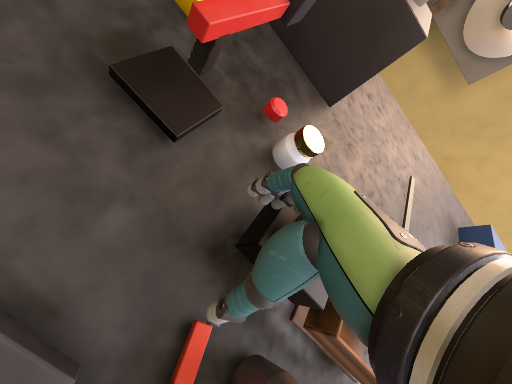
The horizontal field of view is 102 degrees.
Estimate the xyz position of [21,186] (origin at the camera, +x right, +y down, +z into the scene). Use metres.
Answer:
(-0.199, -0.005, 0.176)

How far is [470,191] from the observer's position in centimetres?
175.5

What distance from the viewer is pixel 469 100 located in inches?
55.41

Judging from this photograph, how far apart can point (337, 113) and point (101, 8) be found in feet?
1.571

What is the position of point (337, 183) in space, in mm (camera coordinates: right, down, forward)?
(44, -5, 111)

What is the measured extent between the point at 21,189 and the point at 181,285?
0.164 metres

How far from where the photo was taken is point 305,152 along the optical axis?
0.307m

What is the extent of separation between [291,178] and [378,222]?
69 millimetres

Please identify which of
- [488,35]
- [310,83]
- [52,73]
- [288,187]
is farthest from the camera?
[488,35]

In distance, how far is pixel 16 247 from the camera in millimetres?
165

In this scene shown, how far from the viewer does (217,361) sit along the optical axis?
222mm

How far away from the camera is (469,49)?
1.117 metres

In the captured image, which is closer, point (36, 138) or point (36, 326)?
point (36, 326)

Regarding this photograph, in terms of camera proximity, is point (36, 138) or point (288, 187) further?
point (36, 138)

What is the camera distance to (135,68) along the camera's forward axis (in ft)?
0.770

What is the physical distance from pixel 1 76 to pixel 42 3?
0.103 metres

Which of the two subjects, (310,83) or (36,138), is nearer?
(36,138)

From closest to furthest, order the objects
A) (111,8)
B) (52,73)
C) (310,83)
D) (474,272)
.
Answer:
(474,272)
(52,73)
(111,8)
(310,83)

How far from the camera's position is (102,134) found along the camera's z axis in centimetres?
22.0

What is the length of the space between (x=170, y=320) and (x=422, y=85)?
201.5cm

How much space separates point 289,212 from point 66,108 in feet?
0.834

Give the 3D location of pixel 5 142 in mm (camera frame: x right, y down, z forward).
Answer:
(-215, -42, 178)

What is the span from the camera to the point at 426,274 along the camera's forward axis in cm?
5.6
